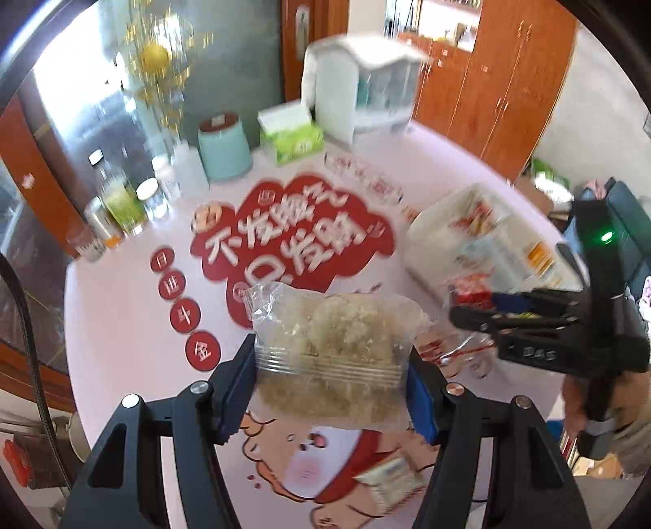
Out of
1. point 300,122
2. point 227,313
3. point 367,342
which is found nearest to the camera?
point 367,342

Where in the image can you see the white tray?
(423,240)

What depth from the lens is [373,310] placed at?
0.370 ft

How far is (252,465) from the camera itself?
0.784ft

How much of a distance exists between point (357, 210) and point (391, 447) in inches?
15.61

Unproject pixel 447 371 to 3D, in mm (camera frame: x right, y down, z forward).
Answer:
(175, 136, 307)

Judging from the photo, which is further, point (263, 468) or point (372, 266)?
point (372, 266)

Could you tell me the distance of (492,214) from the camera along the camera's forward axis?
0.387 meters

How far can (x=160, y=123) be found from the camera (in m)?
0.382

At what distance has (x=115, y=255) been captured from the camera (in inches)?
15.67

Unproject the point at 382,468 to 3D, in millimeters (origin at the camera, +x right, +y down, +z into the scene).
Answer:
(70, 229, 227)

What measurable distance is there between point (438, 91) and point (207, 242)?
2.099 meters

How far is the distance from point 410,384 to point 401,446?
246 millimetres

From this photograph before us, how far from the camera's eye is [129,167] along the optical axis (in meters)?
0.382

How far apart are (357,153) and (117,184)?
0.552 m

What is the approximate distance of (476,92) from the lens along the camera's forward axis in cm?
121.3

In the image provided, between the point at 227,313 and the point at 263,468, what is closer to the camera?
the point at 263,468

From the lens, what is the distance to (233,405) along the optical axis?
2.98 inches
